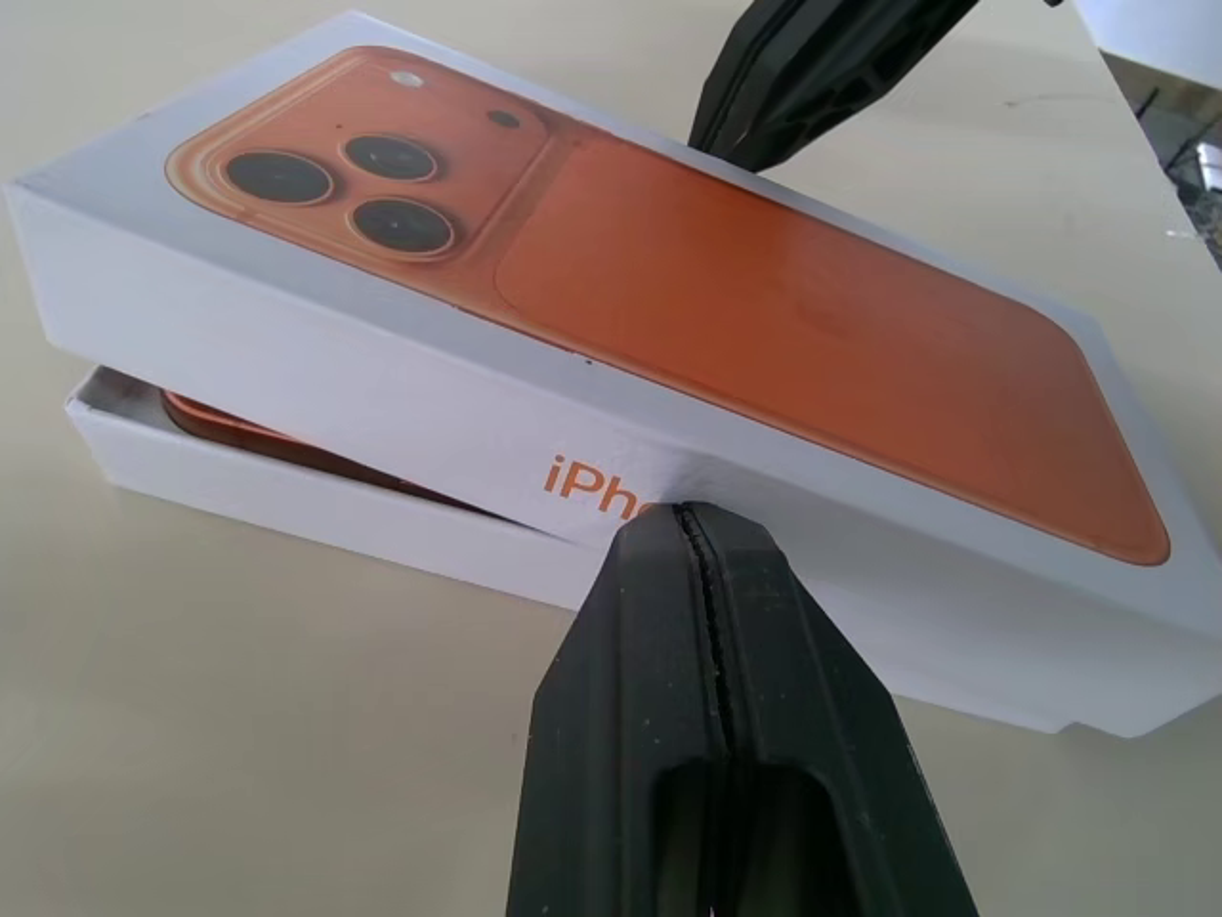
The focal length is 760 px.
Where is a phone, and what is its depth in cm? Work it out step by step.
Location: (392, 163)
Endpoints: (246, 107), (1128, 452)
Size in the image = √((1128 − 246)² + (452 − 107)²) = 947 px
Actual size ≈ 15.8 cm
Depth = focal length × actual size ÷ size in the image = 760 × 15.8 ÷ 947 = 12.7 cm
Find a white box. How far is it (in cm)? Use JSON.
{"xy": [1072, 606], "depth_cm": 10.3}
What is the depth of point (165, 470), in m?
0.124
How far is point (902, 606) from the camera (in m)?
0.108
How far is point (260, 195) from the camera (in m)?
0.103
